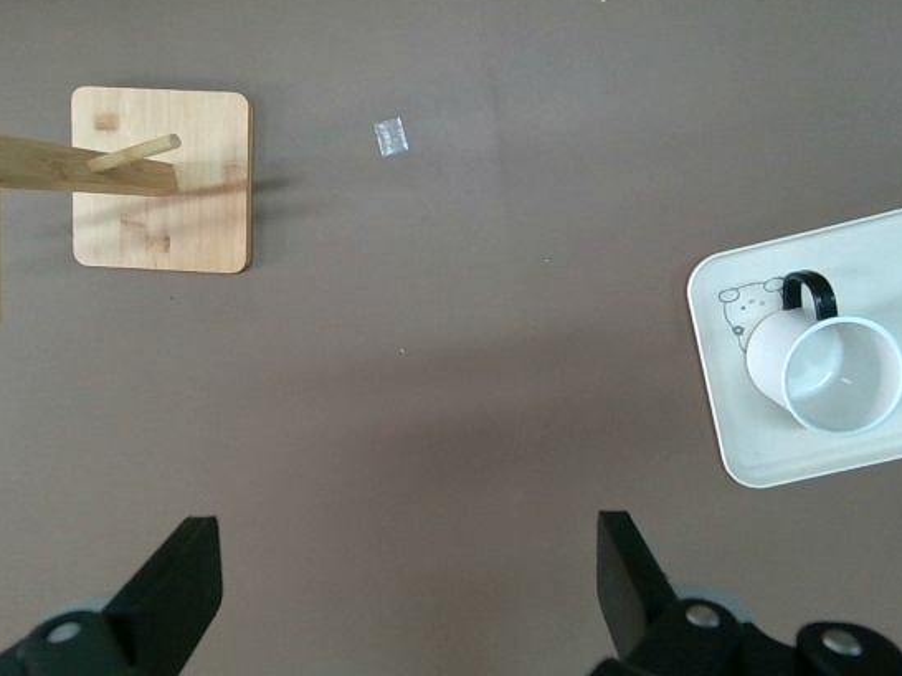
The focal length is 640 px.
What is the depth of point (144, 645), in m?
0.115
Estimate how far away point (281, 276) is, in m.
0.583
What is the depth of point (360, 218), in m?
0.575
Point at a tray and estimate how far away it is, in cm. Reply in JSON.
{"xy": [726, 437], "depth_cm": 57.8}
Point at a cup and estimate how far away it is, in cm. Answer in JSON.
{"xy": [836, 371], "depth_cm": 57.2}
